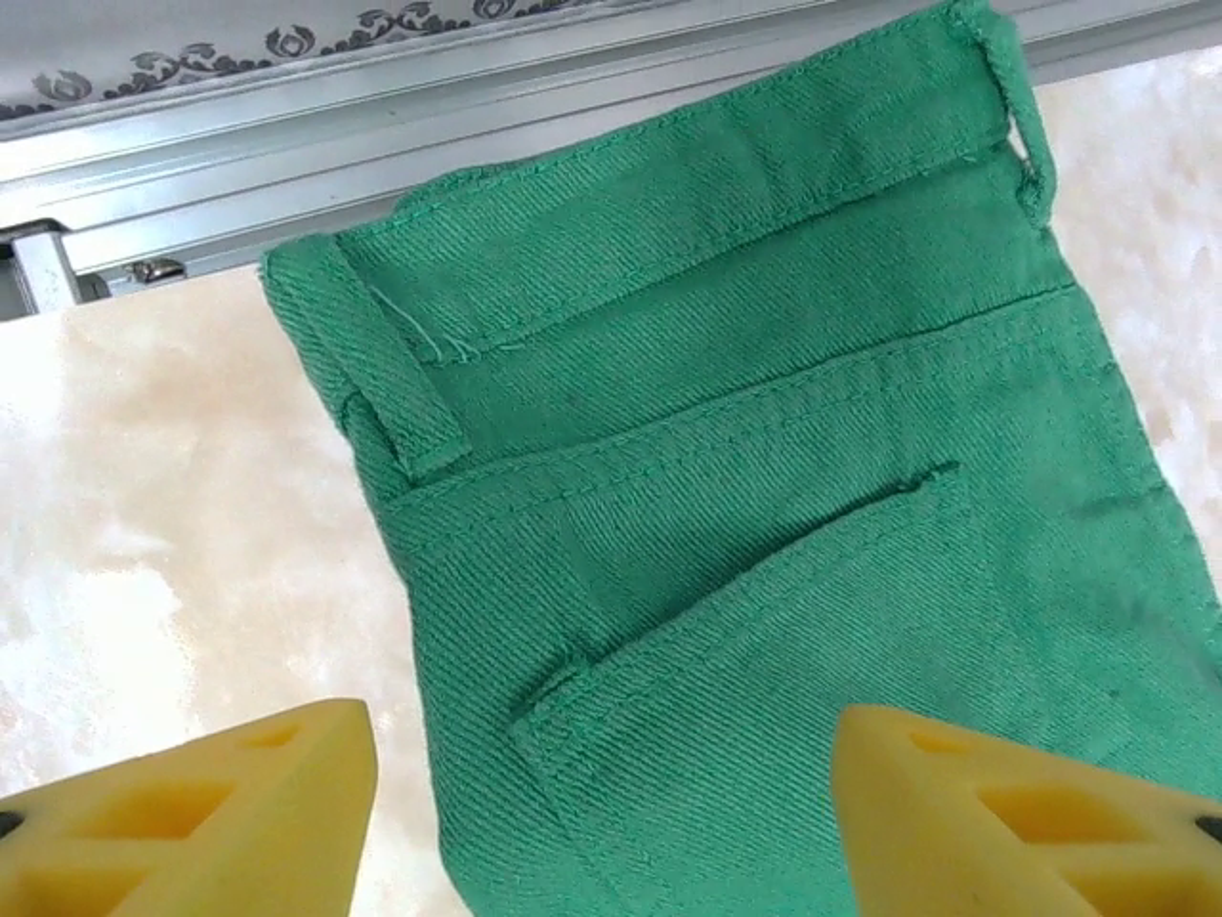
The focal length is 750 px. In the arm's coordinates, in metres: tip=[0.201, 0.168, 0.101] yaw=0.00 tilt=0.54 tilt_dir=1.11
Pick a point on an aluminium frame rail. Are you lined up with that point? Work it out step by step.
Aluminium frame rail: pixel (575, 96)
Going straight down, the gripper lands at: (524, 637)
Gap right in the image ≈ 0.019 m
Gap up in the image ≈ 0.136 m
Image right, in the arm's axes = (cos(yaw), sin(yaw)) = (cos(0.00), sin(0.00)) = (1.000, 0.000)
Image up, in the arm's axes = (-sin(yaw), cos(yaw)) = (0.000, 1.000)
Move = gap right × image right + gap up × image up = 0.019 × (1.000, 0.000) + 0.136 × (0.000, 1.000) = (0.019, 0.136) m
Goal = tip + move = (0.201, 0.168) + (0.019, 0.136) = (0.220, 0.304) m
Length of the move = √(0.019² + 0.136²) = 0.137 m
Lined up (within 0.02 m)? 0.137 ≥ 0.02, so no
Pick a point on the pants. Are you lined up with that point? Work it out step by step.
Pants: pixel (764, 535)
Going straight down, the gripper lands at: (524, 637)
Gap right in the image ≈ 0.056 m
Gap up in the image ≈ 0.020 m
Image right, in the arm's axes = (cos(yaw), sin(yaw)) = (cos(0.00), sin(0.00)) = (1.000, 0.000)
Image up, in the arm's axes = (-sin(yaw), cos(yaw)) = (0.000, 1.000)
Move = gap right × image right + gap up × image up = 0.056 × (1.000, 0.000) + 0.020 × (0.000, 1.000) = (0.056, 0.020) m
Goal = tip + move = (0.201, 0.168) + (0.056, 0.020) = (0.257, 0.188) m
Length of the move = √(0.056² + 0.020²) = 0.059 m
Lined up (within 0.02 m)? 0.059 ≥ 0.02, so no
